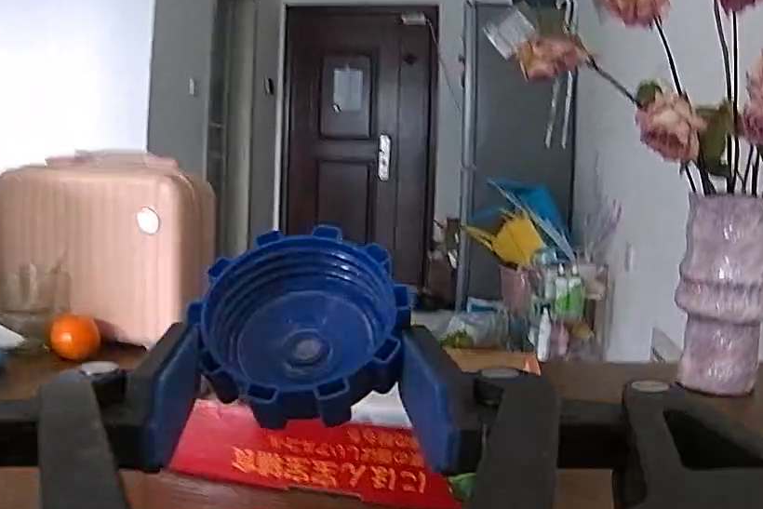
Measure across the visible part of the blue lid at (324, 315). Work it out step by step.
Actual size ≈ 4.3 cm
Endpoints: (211, 383), (391, 276)
Size in pixels = √((391 − 211)² + (383 − 276)²) = 209 px
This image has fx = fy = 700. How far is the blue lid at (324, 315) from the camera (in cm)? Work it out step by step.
Distance from the camera = focal length × actual size / size in pixels = 700 × 4.3 / 209 = 14.4 cm
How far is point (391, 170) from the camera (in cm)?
505.3
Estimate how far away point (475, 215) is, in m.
3.271
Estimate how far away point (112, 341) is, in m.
0.876
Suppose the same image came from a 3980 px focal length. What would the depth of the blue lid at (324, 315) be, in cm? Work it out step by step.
Distance from the camera = focal length × actual size / size in pixels = 3980 × 4.3 / 209 = 81.9 cm
